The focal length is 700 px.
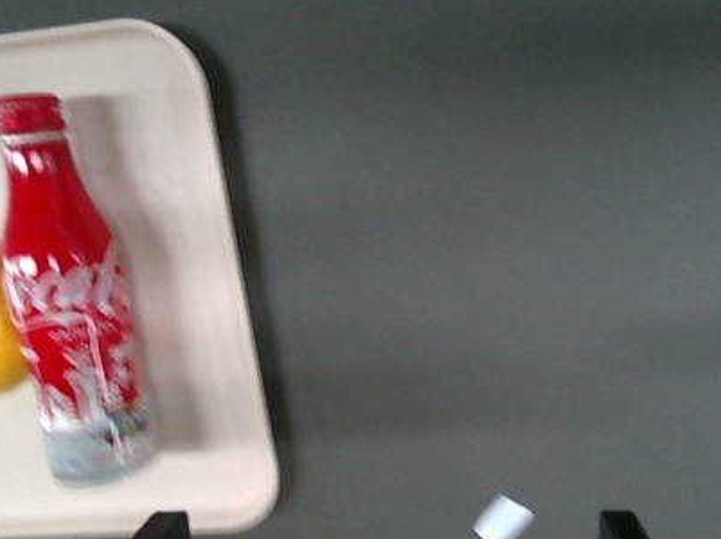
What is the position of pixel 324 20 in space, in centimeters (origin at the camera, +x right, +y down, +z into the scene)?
(-1.6, -11.5, 32.5)

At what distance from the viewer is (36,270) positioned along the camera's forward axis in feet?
1.041

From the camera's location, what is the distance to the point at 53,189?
0.317 metres

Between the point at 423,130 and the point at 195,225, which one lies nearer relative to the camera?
the point at 423,130

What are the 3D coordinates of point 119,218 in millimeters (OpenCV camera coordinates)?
(-121, -26, 364)

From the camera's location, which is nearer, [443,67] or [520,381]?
[443,67]

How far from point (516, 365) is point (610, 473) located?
3.05 inches

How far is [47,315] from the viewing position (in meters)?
0.321

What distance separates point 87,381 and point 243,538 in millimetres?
133

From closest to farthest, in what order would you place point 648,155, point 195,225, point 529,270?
point 648,155, point 529,270, point 195,225

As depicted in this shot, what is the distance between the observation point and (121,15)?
342mm

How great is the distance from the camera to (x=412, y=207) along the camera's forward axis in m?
0.337

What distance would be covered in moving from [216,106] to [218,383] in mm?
142

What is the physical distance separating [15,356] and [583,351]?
0.920ft

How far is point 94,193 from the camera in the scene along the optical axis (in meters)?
0.364

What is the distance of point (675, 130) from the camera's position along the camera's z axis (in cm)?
30.5

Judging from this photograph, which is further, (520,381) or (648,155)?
(520,381)

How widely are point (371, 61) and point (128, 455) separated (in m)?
0.224

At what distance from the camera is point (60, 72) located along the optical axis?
353mm

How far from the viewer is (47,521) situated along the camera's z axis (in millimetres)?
415

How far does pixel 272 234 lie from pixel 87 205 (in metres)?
0.085

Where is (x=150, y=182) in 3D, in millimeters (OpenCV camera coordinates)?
(-103, -43, 357)

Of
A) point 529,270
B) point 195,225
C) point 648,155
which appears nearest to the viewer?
point 648,155
